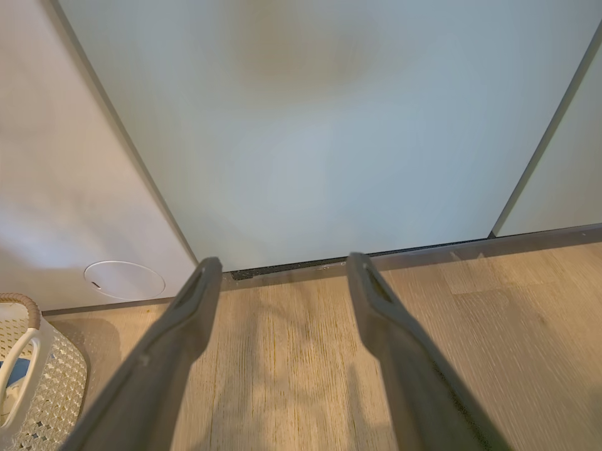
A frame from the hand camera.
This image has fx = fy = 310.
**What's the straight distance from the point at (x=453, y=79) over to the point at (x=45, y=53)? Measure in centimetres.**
32.4 centimetres

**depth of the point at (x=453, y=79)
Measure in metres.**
I'd estimate 0.266 metres.

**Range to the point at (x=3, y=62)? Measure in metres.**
The depth is 0.211 metres.

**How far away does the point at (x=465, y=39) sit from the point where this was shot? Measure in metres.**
Its depth is about 0.242 metres.

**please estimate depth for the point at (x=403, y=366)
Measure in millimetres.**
Its depth is about 71 millimetres.

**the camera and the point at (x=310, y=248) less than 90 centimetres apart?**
yes

